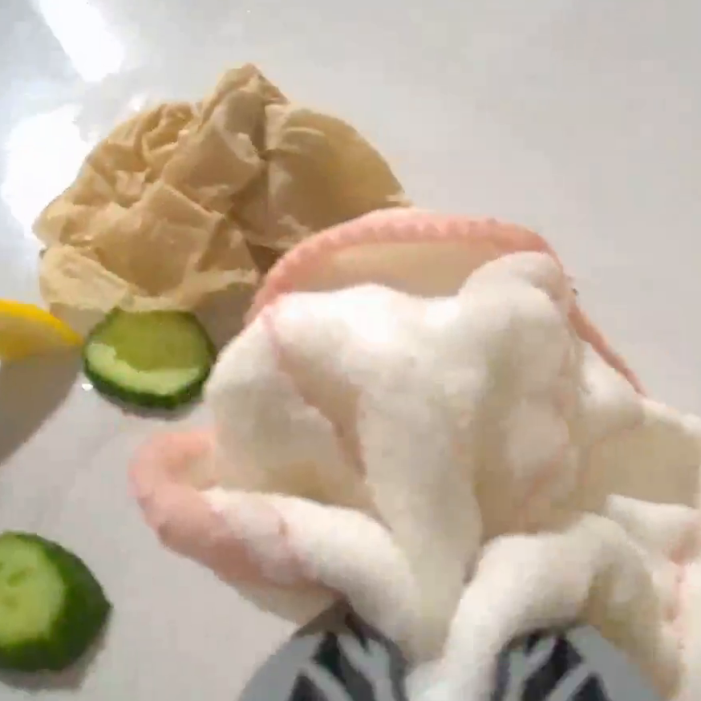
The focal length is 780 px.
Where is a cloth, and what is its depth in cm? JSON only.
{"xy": [444, 463], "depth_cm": 9.7}
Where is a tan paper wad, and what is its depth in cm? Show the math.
Position in the image: (213, 206)
Edge pixels: (40, 292), (341, 119)
Size in the image = sqrt((341 - 40)^2 + (292 - 119)^2) = 347 px
Real size: about 8.2 cm
Distance from the camera = focal length * real size / size in the image = 780 * 8.2 / 347 = 18.4 cm
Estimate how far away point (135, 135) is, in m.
0.190
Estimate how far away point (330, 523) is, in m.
0.094
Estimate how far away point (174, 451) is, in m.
0.104
